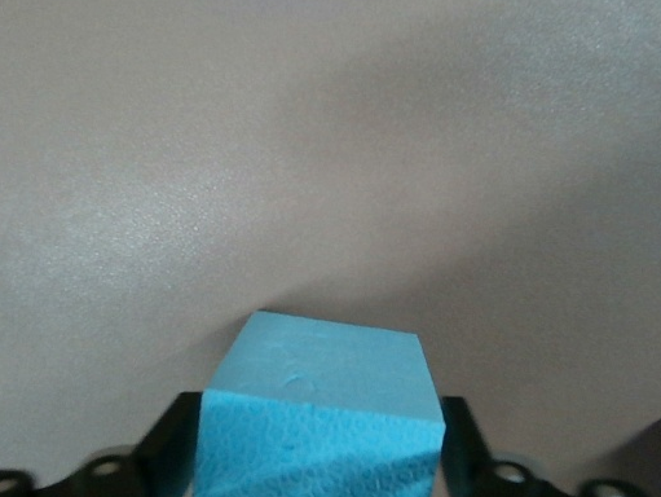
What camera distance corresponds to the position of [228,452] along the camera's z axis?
4.88 inches

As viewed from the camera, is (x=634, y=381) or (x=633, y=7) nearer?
(x=633, y=7)

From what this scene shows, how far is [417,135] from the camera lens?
167 mm

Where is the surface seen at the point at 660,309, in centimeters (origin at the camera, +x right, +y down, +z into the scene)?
(11.7, 2.2, 17.2)

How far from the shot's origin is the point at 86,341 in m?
0.188

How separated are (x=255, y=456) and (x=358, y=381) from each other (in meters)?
0.033

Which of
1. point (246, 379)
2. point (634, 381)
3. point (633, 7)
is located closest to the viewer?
point (246, 379)

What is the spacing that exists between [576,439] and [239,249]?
14.3 centimetres

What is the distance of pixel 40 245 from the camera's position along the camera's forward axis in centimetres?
18.2

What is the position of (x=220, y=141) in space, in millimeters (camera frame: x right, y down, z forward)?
(-37, -36, 171)

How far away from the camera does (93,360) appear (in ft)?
0.620

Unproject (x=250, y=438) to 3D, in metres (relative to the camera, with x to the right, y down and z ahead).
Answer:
(-0.019, 0.046, 0.123)

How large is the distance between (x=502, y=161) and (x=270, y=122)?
0.260 ft

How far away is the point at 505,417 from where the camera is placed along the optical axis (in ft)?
0.600

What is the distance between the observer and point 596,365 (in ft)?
0.582

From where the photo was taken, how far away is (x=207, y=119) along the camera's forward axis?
17.0 centimetres

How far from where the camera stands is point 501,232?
0.560 feet

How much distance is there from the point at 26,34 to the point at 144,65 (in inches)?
1.59

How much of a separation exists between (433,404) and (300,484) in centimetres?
3.9

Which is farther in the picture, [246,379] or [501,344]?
[501,344]

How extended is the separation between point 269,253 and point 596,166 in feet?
0.380

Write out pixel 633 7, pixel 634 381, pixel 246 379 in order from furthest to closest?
pixel 634 381 → pixel 633 7 → pixel 246 379
